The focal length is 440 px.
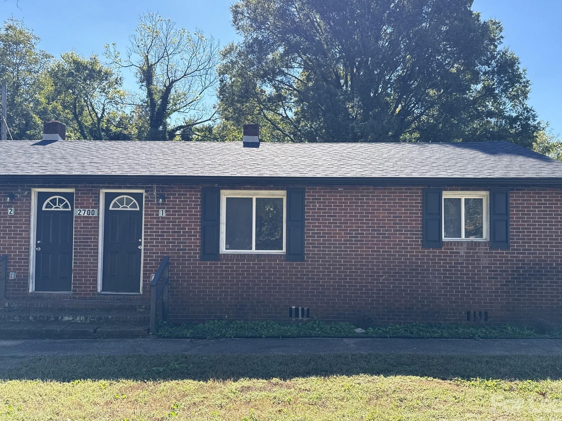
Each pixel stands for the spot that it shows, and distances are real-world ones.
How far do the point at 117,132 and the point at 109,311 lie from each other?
22275 millimetres

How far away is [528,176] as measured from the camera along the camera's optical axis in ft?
26.6

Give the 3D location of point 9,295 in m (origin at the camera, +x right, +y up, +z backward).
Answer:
(-5.18, -1.62, -8.62)

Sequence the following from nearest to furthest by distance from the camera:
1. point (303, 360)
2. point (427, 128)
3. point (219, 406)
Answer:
point (219, 406) → point (303, 360) → point (427, 128)

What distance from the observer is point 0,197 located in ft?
28.8

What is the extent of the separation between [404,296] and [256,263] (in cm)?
290

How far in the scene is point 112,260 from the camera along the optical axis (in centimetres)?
881

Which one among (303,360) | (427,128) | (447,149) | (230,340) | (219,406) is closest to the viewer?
(219,406)

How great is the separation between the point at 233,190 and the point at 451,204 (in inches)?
168

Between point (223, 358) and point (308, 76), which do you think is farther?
point (308, 76)

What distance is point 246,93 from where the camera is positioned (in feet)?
78.4

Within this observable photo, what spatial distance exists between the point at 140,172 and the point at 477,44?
62.4ft

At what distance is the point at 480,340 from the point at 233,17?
24.1 m

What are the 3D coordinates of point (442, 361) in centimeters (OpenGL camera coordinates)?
(226, -211, -612)

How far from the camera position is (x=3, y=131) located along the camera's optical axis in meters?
21.3

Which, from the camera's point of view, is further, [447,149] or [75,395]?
[447,149]

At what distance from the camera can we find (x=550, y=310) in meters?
8.27

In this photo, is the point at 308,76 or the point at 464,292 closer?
the point at 464,292

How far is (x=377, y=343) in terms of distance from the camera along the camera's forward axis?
7.19 metres

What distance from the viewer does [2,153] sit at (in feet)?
33.3

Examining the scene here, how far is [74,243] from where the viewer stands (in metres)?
8.71

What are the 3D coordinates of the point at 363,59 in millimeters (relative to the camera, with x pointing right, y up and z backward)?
(4161, 7628, -22520)

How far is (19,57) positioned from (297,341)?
30.0 m
